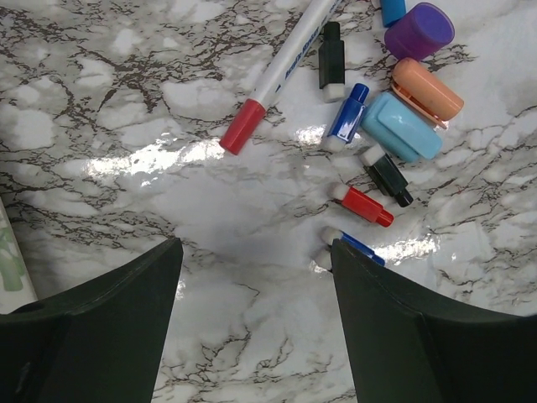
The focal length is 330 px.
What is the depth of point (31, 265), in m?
0.183
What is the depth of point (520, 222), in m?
0.214
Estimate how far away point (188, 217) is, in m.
0.189
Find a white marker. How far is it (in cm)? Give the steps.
Location: (306, 37)
Opposite edges: (269, 65), (288, 78)
Span in pixels = sqrt((288 - 269)^2 + (78 - 65)^2) = 23 px
Real span: about 1.2 cm
Depth = focal length * real span / span in pixels = 330 * 1.2 / 23 = 17.2 cm
